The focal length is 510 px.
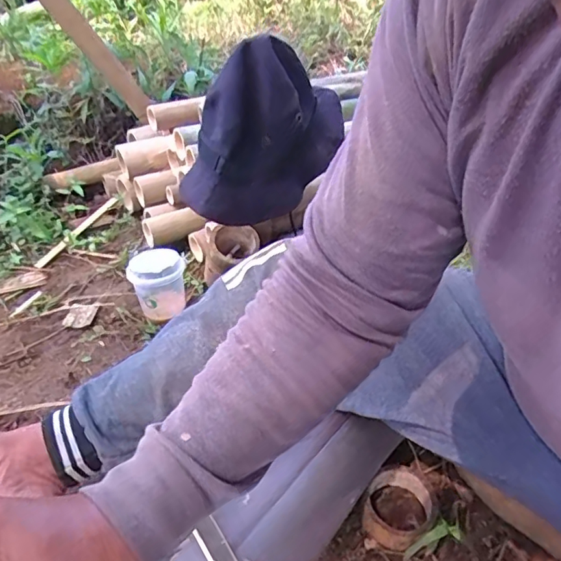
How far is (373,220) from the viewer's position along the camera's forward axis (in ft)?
0.99

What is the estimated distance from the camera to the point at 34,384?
2.466 ft

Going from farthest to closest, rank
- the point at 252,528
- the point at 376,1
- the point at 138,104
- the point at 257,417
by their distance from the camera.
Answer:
the point at 376,1
the point at 138,104
the point at 252,528
the point at 257,417

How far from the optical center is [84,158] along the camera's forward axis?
119.2 cm

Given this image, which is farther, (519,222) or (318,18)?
(318,18)

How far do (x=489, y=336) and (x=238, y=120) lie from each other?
41.3cm

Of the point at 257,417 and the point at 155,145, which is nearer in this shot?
the point at 257,417

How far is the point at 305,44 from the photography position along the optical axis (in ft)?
5.29

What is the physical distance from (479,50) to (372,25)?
166.2cm

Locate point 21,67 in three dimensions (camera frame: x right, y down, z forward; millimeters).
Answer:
(-619, -510, 1224)

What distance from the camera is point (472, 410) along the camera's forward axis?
1.421ft

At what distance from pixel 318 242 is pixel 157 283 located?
1.609 ft

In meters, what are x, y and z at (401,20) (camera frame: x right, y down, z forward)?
(0.061, -0.131, 0.258)

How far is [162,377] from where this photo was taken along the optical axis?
0.56 m

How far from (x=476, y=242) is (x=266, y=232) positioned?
61.9cm

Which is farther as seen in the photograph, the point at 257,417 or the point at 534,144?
the point at 257,417

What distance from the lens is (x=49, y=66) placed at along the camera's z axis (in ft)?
3.93

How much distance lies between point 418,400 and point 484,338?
0.08 metres

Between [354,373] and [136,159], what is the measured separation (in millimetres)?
820

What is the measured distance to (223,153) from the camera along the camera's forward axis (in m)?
0.68

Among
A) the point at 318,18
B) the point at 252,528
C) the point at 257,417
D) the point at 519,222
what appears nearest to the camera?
the point at 519,222

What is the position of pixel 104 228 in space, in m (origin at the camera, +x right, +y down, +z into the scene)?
(-0.367, -0.109, 1.066)

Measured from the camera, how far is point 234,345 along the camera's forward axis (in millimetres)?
338
